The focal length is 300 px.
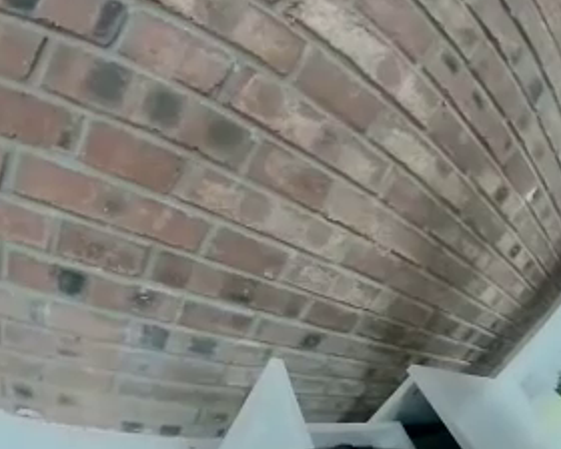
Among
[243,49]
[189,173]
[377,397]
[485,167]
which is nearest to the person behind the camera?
[243,49]

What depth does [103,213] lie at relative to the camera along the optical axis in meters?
0.35

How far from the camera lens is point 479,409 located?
396 mm

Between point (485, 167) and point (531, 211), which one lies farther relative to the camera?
point (531, 211)

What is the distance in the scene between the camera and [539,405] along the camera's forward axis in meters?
0.49

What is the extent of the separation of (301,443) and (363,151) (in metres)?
0.36

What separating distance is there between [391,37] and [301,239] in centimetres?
28.7

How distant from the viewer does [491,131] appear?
427mm

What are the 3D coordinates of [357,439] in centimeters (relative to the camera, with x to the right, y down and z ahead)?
(11.5, 34.9, 39.9)

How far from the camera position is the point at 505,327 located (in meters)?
0.70

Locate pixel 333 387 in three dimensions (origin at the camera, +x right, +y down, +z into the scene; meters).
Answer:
(0.109, 0.359, 0.595)

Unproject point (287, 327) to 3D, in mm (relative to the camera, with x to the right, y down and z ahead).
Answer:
(8, 171, 490)

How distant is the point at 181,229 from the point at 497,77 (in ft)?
1.66

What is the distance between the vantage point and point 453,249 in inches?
20.16

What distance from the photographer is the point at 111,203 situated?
1.158 feet

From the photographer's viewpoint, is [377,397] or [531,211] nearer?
[531,211]

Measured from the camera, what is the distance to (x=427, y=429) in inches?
21.11

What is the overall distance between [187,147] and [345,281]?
0.999 feet

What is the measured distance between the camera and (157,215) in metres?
0.37

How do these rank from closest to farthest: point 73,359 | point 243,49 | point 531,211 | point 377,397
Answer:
point 243,49, point 73,359, point 531,211, point 377,397

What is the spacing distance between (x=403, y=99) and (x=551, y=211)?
50.3 cm

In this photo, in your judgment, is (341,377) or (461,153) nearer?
(461,153)

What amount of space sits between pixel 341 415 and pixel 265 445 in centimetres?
48.8
